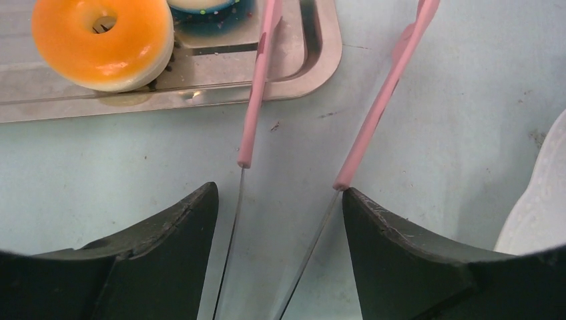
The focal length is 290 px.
Which way along the image's horizontal axis does the donut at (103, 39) need to go to meet the tray at (205, 79)? Reply with left or right.
=> right
If the gripper moves 30 mm forward, will its fingertips overshoot the donut? Reply YES or NO.
=> NO
Is it true that advancing the gripper 30 mm would make its fingertips overshoot the tray at (205, 79)? Reply YES or NO.
=> NO
